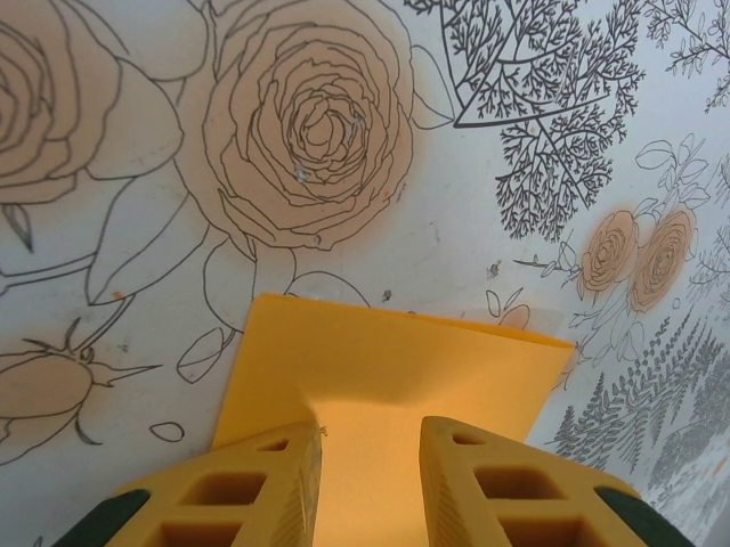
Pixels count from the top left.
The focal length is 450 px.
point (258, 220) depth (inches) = 3
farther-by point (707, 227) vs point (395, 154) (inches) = 4
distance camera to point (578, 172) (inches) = 4
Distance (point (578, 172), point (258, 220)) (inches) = 3
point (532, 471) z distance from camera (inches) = 3
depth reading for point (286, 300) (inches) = 3
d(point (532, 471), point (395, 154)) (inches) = 2
